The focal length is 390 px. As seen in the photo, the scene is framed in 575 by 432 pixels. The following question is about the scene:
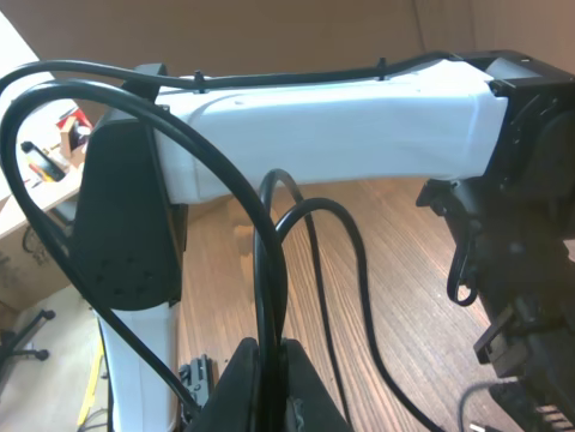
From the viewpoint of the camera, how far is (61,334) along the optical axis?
220.3 centimetres

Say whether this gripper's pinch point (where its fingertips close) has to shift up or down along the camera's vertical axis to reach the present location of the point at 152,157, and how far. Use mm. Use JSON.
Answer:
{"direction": "up", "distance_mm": 61}

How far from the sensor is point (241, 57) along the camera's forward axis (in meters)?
0.739

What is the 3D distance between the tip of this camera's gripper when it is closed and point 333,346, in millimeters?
450

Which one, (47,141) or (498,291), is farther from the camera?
(47,141)

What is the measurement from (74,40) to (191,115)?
25.33 inches

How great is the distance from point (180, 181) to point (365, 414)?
1.248 ft

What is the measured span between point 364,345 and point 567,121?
0.374m

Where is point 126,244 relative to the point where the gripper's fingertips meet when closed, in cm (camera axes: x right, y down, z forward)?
(-7.8, -2.0, 10.0)

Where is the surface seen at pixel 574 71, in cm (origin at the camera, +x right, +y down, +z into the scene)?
(47.6, -24.0, 65.7)

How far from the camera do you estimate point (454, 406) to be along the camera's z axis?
414 mm

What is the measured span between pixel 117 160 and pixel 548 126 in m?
0.216

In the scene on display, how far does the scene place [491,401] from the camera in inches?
15.85

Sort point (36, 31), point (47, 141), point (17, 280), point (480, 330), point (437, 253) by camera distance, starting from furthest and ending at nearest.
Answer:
point (17, 280), point (47, 141), point (36, 31), point (437, 253), point (480, 330)

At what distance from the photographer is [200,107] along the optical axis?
18.2 centimetres

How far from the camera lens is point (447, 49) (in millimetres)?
832

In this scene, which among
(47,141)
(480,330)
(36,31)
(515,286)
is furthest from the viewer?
(47,141)

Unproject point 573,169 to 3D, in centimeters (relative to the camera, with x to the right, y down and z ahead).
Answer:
(16.2, -2.6, 22.5)

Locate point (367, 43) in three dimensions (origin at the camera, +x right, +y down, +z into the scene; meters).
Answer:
(0.160, -0.346, 0.785)

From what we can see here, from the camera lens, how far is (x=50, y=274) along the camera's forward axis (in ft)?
8.076

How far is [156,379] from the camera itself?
0.295m

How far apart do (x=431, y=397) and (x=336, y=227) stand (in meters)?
0.321

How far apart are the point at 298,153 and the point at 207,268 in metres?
0.597

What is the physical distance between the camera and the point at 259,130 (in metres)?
0.192

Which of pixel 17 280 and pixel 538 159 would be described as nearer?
pixel 538 159

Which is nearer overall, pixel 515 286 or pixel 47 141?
pixel 515 286

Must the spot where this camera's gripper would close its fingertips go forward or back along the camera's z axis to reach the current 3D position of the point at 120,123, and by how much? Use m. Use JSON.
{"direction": "forward", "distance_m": 0.070}
